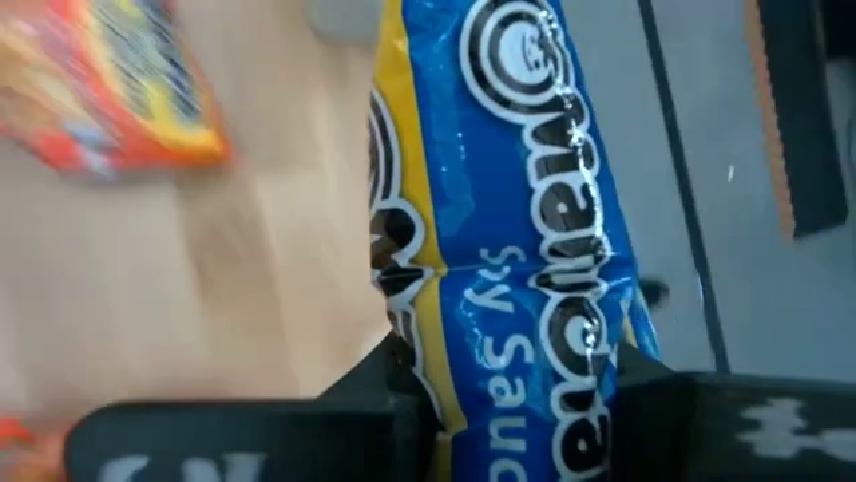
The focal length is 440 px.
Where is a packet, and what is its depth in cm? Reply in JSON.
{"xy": [503, 263], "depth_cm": 6.3}
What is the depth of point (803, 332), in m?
1.859
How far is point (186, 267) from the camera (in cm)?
26.8
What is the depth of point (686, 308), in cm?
158.6
